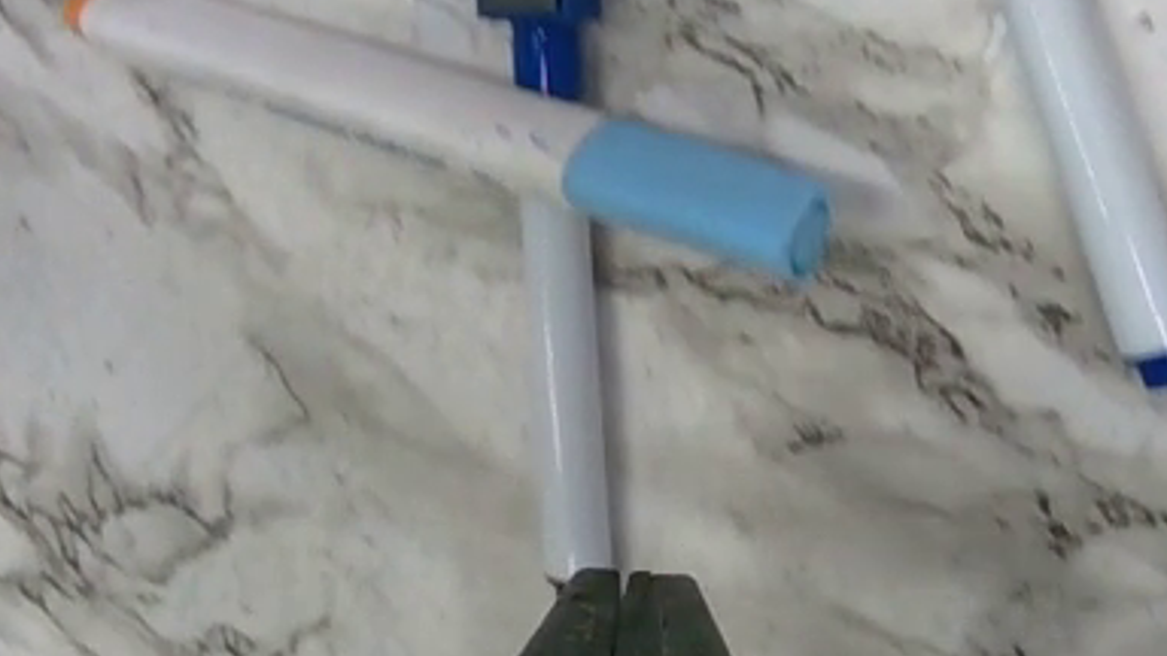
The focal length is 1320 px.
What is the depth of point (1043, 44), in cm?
14.8
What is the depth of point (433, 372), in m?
0.199
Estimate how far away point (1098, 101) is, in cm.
14.8
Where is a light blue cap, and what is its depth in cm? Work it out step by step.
Location: (688, 189)
Opposite edges: (573, 155), (825, 234)
Span in pixels = √((825 − 573)² + (234 − 155)²) = 264 px
Real span ≈ 3.2 cm
Distance from the camera = focal length × real span ÷ span in pixels = 1320 × 3.2 ÷ 264 = 16.0 cm
